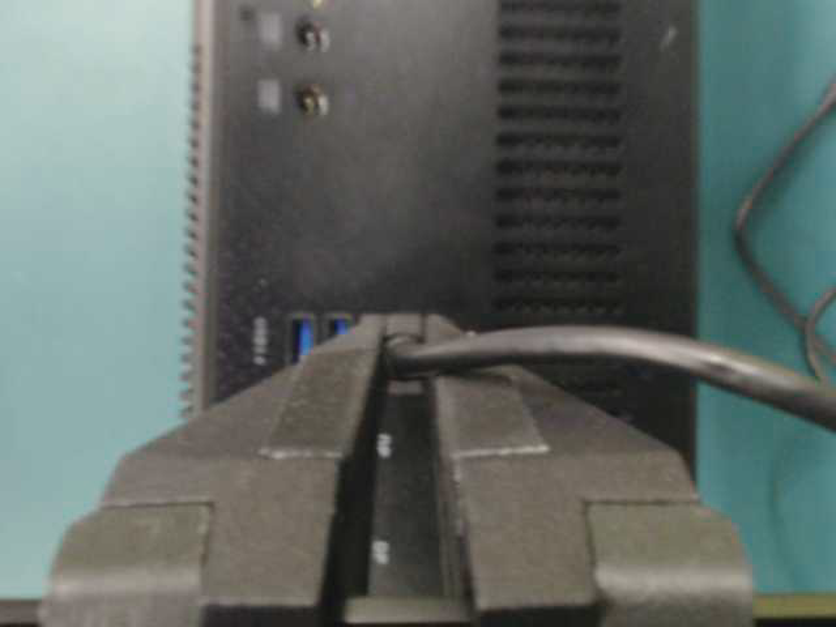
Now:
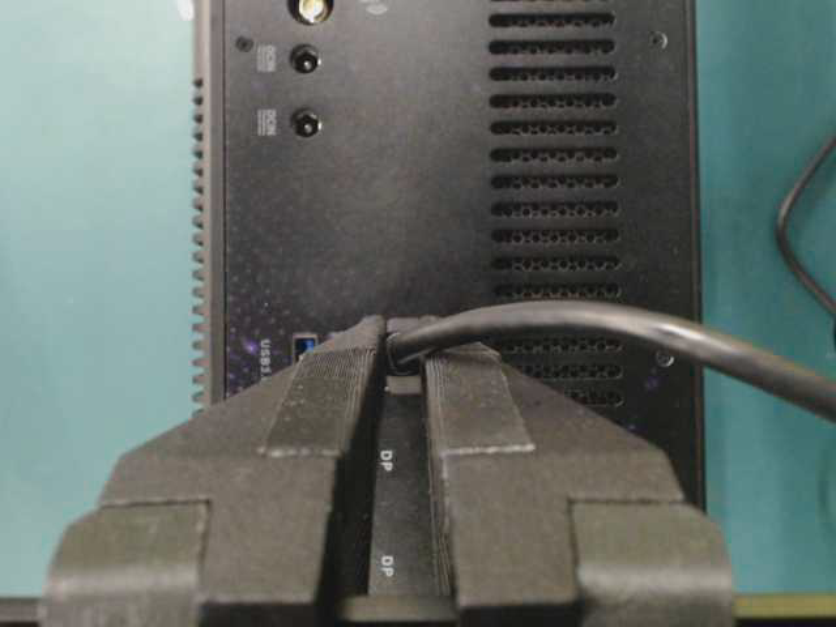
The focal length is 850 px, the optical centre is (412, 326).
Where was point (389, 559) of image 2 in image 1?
[383, 546]
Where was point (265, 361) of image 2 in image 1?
[259, 340]
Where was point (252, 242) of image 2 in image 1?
[249, 218]
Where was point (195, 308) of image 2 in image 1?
[184, 284]
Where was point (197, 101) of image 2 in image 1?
[195, 69]
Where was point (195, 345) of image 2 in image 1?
[183, 322]
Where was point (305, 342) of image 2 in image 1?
[300, 323]
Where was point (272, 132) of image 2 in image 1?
[273, 105]
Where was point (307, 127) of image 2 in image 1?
[309, 101]
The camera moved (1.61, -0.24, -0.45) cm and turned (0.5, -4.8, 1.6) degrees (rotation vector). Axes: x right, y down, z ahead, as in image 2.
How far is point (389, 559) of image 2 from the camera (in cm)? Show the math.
Match in image 1: (383, 546)
Lens distortion: small
With the camera's turn undone = (383, 546) rotated by (-0.5, 4.8, -1.6) degrees = (461, 554)
Parallax in x = 461 - 389 = 72 px
Pixels from centre = 461 - 412 = 49 px
Depth = (focal length * move right - pixels from centre * move ahead) / parallax = (850 * 1.61 - 49 * (-0.45)) / 72 = (1368.5 - (-22.05)) / 72 = 1390.55 / 72 = 19.3 cm
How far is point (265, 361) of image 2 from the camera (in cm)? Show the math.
Match in image 1: (259, 340)
Lens distortion: small
With the camera's turn undone = (259, 340) rotated by (-0.5, 4.8, -1.6) degrees = (332, 350)
Parallax in x = 332 - 265 = 67 px
Pixels from centre = 332 - 412 = -80 px
Depth = (focal length * move right - pixels from centre * move ahead) / parallax = (850 * 1.61 - (-80) * (-0.45)) / 67 = (1368.5 - 36) / 67 = 1332.5 / 67 = 19.9 cm
